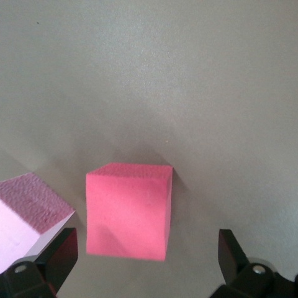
From the hand's current position, the red block at (127, 209) is to the left.
To be level with the red block at (127, 209), the gripper must still advance 0.5in.
